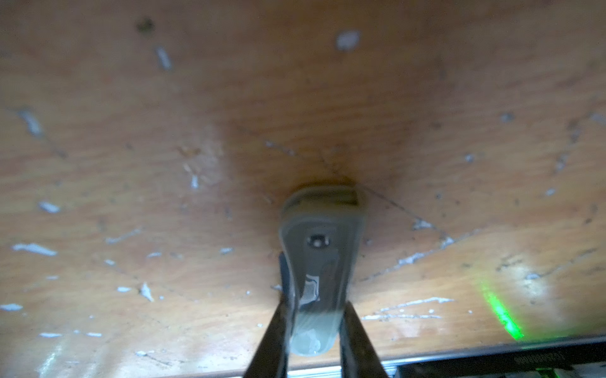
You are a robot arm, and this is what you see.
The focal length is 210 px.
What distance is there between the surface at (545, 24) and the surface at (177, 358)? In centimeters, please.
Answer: 20.1 centimeters
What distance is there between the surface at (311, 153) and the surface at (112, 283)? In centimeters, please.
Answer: 8.3 centimeters
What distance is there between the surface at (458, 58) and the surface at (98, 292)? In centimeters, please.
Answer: 12.4 centimeters
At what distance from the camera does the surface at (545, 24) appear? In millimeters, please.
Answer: 35 millimeters
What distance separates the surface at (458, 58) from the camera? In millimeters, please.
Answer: 37 millimeters
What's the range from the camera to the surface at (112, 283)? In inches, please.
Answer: 2.9 inches
